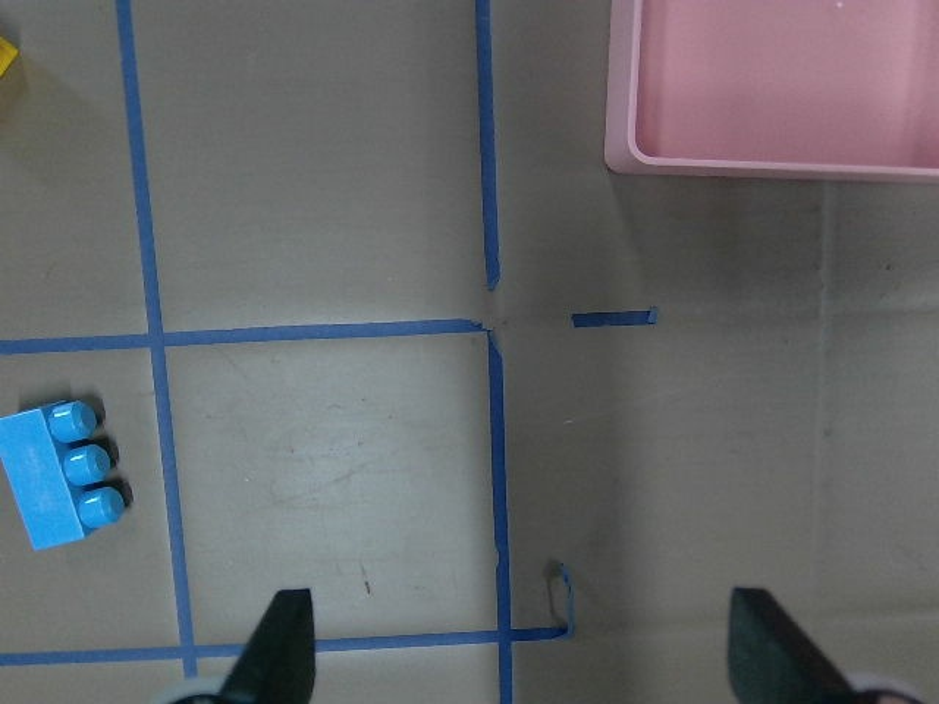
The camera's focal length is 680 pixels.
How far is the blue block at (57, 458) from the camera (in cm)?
47.2
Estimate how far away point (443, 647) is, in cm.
52.2
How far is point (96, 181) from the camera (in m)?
0.468
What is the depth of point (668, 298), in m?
0.490
